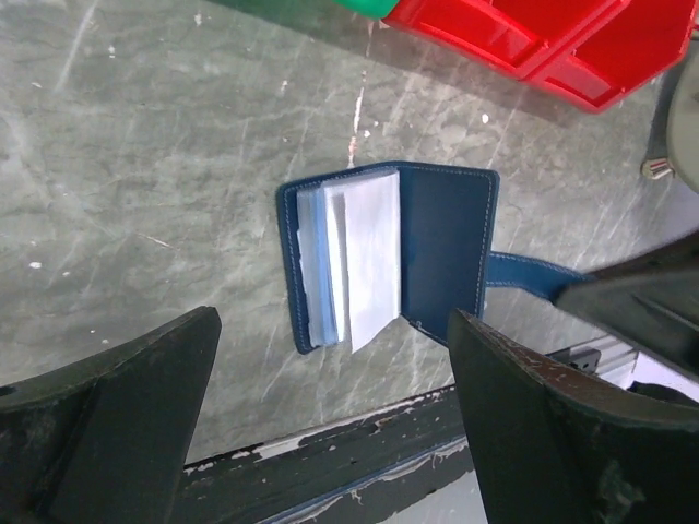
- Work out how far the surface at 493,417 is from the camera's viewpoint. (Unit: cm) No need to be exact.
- 10 centimeters
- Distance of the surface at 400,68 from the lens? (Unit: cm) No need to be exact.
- 25 centimeters
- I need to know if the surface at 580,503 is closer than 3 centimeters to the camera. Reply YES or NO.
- NO
